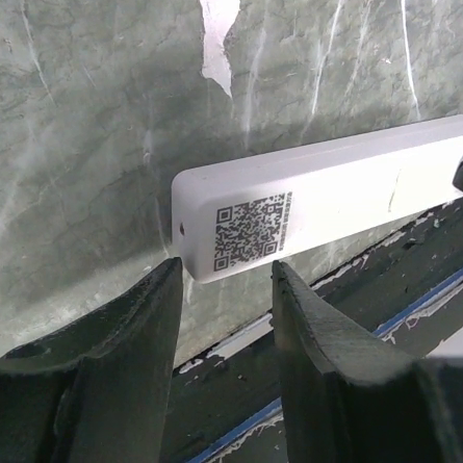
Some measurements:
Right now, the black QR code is 1.7 centimetres from the gripper tips.
